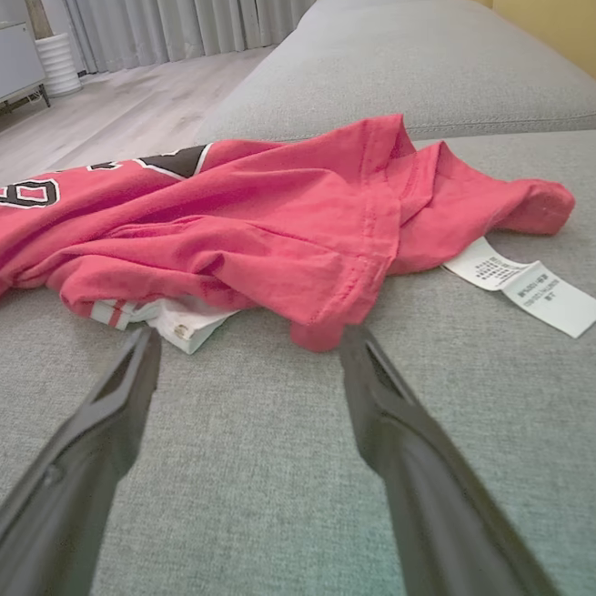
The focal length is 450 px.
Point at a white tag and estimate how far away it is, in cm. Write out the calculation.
Pixel: (540, 292)
Opposite edges: (465, 251), (595, 320)
Span in pixels = sqrt((595 - 465)^2 + (320 - 251)^2) = 147 px
Actual span: about 6.0 cm
Distance from the camera = focal length * actual span / span in pixels = 450 * 6.0 / 147 = 18.4 cm
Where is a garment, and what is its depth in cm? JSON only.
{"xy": [228, 226], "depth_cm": 20.2}
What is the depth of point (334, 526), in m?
0.137
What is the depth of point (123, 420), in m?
0.081
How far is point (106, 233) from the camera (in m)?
0.236
